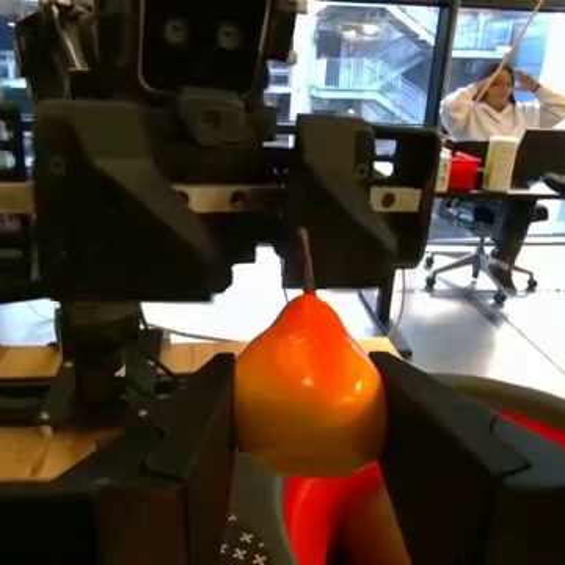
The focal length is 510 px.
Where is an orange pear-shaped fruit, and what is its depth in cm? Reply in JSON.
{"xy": [308, 386], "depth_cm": 8.7}
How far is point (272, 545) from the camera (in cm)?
18.8
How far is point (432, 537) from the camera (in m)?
0.075
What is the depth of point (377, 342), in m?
0.785
